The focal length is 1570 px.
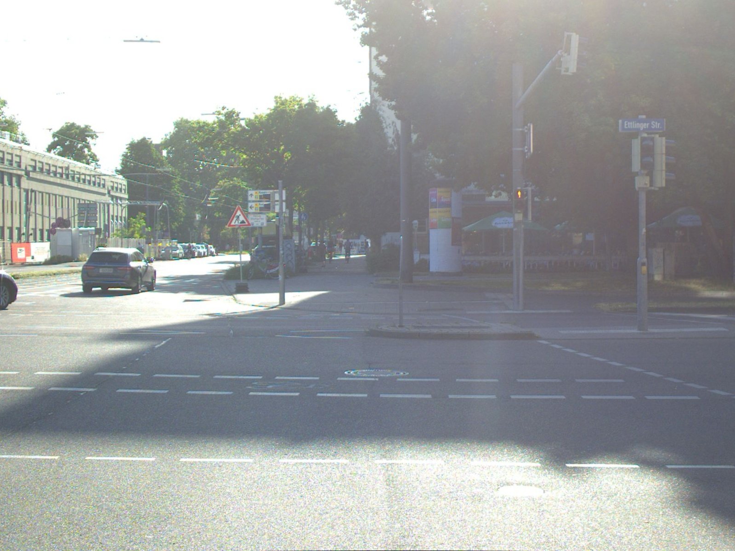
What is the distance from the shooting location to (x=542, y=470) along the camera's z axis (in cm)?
1128

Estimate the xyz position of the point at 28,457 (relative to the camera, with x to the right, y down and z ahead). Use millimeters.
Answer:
(-2472, 1319, 11523)

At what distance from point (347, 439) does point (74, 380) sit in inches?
218

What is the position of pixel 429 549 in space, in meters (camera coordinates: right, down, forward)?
(0.33, 1.44, 8.32)

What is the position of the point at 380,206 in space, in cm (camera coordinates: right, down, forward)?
(60, -315, 7221)

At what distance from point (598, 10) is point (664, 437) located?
33865 mm

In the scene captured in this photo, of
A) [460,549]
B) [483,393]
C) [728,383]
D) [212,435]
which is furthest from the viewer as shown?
[728,383]

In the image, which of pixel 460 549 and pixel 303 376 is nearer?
pixel 460 549

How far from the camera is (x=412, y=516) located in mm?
9256

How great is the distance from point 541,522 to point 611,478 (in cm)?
200

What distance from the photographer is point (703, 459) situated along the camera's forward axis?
11950mm

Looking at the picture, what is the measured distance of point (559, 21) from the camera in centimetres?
4407

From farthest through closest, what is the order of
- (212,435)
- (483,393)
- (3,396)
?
(483,393) > (3,396) > (212,435)

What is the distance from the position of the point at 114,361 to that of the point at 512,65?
2643 cm

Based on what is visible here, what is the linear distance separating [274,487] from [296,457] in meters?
1.47

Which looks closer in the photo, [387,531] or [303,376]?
[387,531]

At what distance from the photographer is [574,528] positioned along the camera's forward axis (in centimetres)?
906

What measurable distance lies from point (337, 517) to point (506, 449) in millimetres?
3485

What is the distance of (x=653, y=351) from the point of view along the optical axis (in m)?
22.0

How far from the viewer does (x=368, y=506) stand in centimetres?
952

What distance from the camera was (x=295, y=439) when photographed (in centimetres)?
1285

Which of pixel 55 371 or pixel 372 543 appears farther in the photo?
pixel 55 371

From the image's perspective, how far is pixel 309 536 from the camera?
8.49 m
